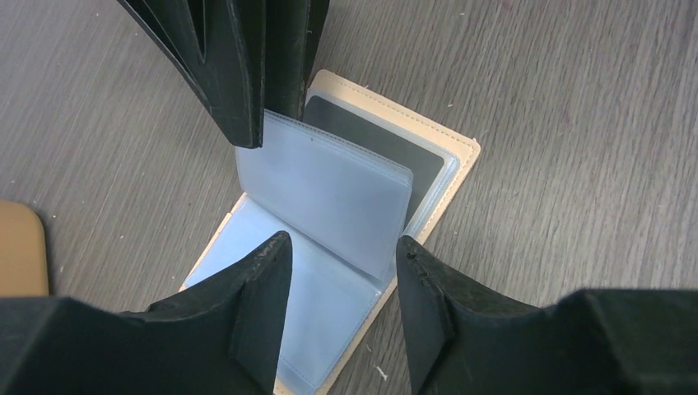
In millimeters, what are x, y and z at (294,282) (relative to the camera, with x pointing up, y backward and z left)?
(-43, -184, 28)

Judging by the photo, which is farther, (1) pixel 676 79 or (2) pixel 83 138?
(2) pixel 83 138

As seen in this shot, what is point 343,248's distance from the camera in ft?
0.564

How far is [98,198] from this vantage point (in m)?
0.248

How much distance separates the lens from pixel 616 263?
0.489 ft

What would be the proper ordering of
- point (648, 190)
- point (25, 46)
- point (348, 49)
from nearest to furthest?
point (648, 190)
point (348, 49)
point (25, 46)

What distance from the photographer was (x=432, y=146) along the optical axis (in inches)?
7.25

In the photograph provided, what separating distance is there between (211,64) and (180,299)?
89 millimetres

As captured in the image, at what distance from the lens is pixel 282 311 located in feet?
0.413

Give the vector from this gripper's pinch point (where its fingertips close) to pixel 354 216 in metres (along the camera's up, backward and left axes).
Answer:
(0.010, -0.010, -0.005)

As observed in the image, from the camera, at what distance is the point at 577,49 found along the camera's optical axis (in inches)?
6.89

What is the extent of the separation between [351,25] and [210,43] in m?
0.117

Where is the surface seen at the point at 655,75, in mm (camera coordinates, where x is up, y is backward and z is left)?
(57, -162, -141)

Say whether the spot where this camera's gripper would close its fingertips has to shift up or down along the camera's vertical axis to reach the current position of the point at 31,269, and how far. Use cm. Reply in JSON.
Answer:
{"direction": "down", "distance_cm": 2.8}

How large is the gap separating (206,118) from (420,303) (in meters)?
0.198

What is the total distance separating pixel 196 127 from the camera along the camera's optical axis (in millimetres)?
237

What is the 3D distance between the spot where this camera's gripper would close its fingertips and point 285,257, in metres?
0.028

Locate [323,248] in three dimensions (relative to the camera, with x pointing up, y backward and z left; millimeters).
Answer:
(-25, -183, 13)

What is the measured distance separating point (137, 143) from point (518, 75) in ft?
0.809

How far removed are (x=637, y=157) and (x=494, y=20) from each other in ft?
0.327

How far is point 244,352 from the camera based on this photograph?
0.266 feet

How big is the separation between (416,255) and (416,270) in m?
0.012

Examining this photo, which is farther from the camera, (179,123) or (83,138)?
(83,138)

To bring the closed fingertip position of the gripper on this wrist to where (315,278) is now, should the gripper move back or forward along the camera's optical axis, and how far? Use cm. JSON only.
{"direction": "forward", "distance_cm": 3.1}

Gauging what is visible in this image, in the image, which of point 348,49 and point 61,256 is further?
point 61,256

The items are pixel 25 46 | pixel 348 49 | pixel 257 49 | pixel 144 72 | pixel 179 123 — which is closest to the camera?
pixel 257 49

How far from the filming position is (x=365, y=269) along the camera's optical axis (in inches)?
6.74
